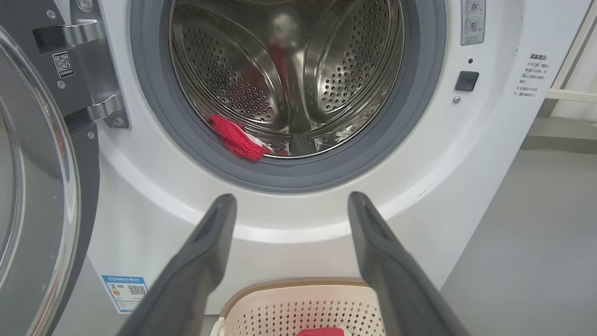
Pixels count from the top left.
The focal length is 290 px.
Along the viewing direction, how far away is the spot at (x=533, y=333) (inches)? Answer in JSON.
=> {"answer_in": 21.4}
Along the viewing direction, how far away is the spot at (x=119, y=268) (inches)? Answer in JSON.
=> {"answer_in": 17.2}
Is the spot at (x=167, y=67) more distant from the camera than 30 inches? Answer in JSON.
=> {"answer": false}
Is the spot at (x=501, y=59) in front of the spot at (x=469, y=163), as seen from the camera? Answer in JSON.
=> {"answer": true}
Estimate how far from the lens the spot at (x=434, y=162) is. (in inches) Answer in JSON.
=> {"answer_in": 14.5}
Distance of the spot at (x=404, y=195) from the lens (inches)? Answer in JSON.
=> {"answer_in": 15.4}
